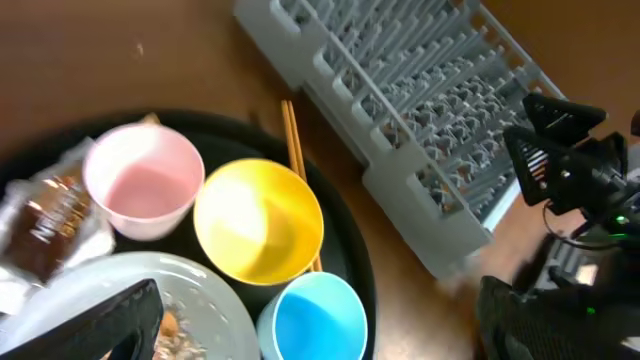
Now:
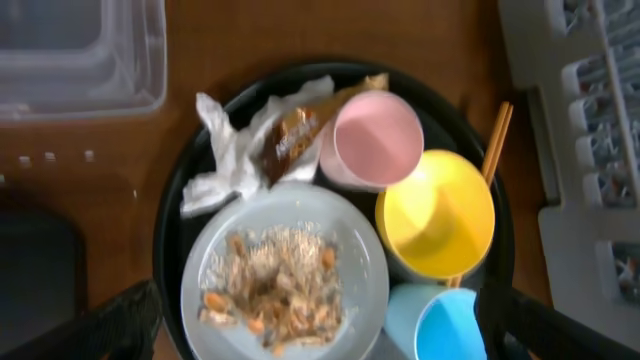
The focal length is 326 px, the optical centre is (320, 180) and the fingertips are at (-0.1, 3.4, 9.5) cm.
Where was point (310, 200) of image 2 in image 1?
[121, 272]
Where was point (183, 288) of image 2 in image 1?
out of view
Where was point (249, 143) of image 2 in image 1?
out of view
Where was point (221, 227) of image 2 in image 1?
out of view
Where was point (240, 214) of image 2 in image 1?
[22, 332]
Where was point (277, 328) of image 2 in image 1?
out of view
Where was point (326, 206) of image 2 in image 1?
[143, 270]
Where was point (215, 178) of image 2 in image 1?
out of view
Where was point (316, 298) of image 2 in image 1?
out of view
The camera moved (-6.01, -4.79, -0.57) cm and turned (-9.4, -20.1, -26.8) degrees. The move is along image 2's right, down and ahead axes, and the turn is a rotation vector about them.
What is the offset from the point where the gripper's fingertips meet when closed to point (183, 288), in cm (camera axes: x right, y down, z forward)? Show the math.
Same point in image 1: out of view, so can't triangulate
Estimated depth: about 26.4 cm
Right of the camera = (x - centre x) * depth / focal length = (183 - 320) * 26.4 / 326 = -11.1 cm
Down from the camera = (y - centre y) * depth / focal length = (288 - 180) * 26.4 / 326 = 8.7 cm
Offset = (right, down, depth) - fingertips = (-11.1, 8.7, 26.4) - (-0.1, 3.4, 9.5) = (-11.0, 5.3, 16.9) cm
Between the fingers? no
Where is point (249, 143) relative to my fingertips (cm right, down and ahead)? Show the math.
Same point in image 1: out of view, so can't triangulate
Estimated depth: about 26.7 cm
Right of the camera = (x - centre x) * depth / focal length = (249 - 320) * 26.7 / 326 = -5.8 cm
Down from the camera = (y - centre y) * depth / focal length = (143 - 180) * 26.7 / 326 = -3.0 cm
Offset = (right, down, depth) - fingertips = (-5.8, -3.0, 26.7) - (-0.1, 3.4, 9.5) = (-5.7, -6.4, 17.2) cm
Between the fingers? no
